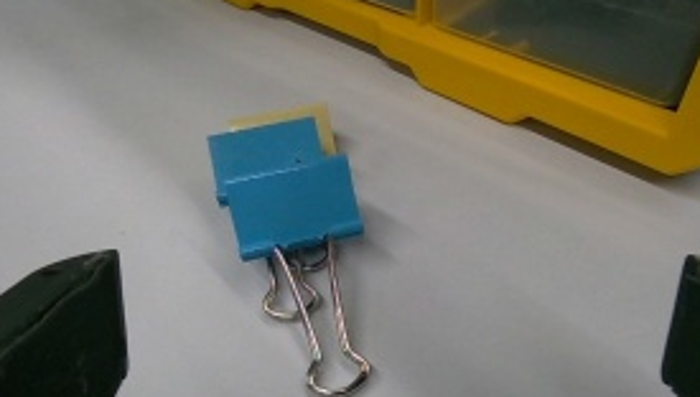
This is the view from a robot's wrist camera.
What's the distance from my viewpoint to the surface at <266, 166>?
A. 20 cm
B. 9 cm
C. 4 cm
A
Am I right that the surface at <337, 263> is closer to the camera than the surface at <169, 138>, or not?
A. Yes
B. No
A
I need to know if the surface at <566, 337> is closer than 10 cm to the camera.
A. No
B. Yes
A
